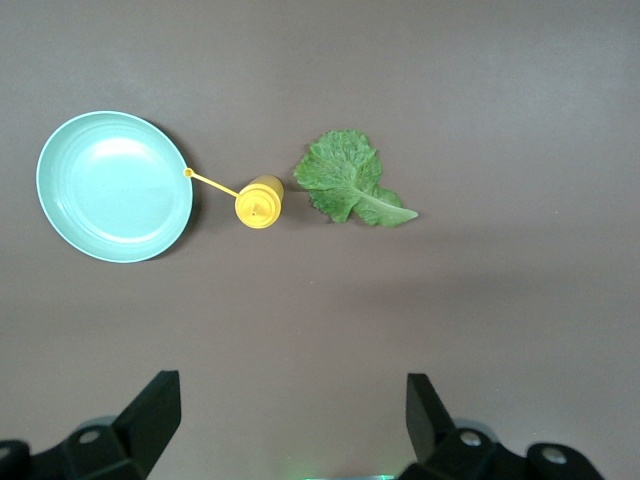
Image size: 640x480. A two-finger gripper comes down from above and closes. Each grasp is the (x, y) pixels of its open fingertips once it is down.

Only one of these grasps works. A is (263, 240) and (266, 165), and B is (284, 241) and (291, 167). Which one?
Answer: A

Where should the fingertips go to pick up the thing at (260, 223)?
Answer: [[226, 219], [285, 176]]

